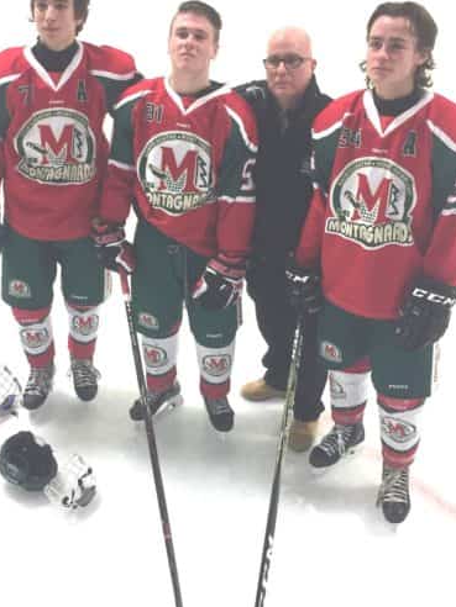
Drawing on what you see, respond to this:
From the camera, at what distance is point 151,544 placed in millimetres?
1714

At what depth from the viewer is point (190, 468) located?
6.44ft

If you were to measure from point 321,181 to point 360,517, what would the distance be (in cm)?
84

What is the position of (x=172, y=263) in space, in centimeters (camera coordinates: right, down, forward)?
(-14, -10, 187)

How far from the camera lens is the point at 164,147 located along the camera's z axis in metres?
1.73

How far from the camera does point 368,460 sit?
2.04m

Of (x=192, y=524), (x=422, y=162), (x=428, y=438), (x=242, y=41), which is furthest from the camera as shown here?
(x=242, y=41)

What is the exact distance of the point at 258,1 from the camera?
15.0ft

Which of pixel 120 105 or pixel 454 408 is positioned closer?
pixel 120 105

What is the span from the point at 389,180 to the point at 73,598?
3.70 feet

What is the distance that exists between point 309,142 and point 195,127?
272mm

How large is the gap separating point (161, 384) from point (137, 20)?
3018 millimetres

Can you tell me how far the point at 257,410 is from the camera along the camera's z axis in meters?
2.23

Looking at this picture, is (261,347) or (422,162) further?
(261,347)

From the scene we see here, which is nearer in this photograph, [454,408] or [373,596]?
[373,596]

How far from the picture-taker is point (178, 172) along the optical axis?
1.75m

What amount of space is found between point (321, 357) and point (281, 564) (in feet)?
1.65

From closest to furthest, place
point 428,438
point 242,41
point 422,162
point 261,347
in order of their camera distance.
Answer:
point 422,162 < point 428,438 < point 261,347 < point 242,41

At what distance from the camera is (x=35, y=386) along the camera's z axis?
7.09 ft

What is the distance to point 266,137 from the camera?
5.79ft

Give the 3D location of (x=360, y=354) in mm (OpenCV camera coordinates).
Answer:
(317, 124, 1759)

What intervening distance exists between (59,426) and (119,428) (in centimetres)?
18

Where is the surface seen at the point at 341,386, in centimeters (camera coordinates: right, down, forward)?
(29, 22, 189)
